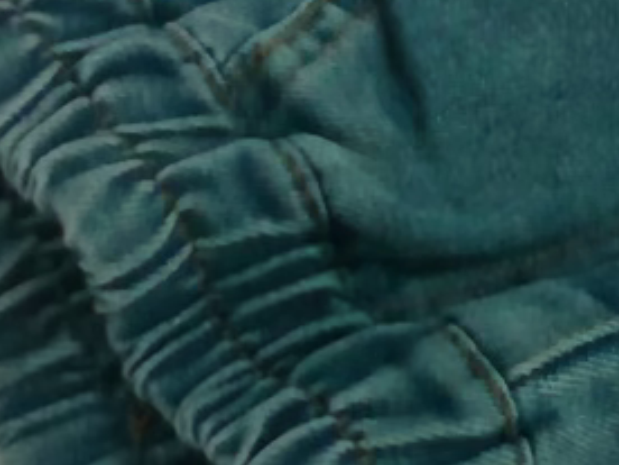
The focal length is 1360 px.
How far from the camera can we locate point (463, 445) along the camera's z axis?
0.685 feet

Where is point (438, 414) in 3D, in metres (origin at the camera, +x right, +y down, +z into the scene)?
(0.020, 0.028, 0.210)

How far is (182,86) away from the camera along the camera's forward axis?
22.0 centimetres

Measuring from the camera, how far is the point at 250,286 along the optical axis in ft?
0.688

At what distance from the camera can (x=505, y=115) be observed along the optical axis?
241mm

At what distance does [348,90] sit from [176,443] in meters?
0.068

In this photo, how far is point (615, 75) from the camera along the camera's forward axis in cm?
25.2

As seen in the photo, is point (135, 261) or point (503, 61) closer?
point (135, 261)

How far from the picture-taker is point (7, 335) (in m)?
0.203

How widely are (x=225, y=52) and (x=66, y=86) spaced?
0.098ft

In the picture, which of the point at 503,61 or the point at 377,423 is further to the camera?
the point at 503,61

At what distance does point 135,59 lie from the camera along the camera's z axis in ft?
0.718

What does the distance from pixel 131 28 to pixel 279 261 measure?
4.5cm

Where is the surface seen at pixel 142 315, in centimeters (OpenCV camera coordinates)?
(-2.5, 1.2, 20.2)

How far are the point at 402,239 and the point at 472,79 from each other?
0.039m

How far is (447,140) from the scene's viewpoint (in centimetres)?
23.6

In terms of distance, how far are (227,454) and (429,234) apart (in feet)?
0.166

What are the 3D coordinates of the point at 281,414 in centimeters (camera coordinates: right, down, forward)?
(-0.4, 2.7, 20.4)

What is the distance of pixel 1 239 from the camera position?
0.206m

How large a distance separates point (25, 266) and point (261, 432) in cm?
4.3

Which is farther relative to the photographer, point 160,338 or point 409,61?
point 409,61
